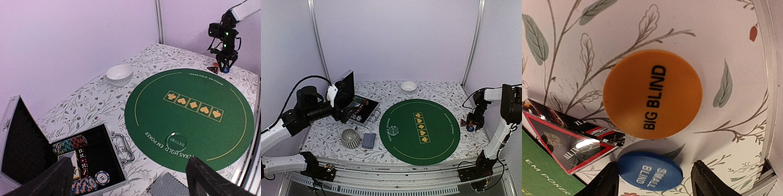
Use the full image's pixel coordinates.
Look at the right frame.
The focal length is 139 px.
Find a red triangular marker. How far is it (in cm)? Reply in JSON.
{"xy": [567, 143], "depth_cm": 6.8}
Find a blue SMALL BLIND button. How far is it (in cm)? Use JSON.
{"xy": [649, 173], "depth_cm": 8.8}
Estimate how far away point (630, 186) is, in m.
0.110
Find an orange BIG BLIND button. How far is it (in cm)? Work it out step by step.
Location: (652, 93)
Edges: (603, 94), (702, 94)
Size in pixels = 702 - 603 = 99 px
True size ≈ 4.7 cm
Distance from the camera = focal length · true size / size in pixels = 139 · 4.7 / 99 = 6.6 cm
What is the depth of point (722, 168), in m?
0.107
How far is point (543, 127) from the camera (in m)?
0.062
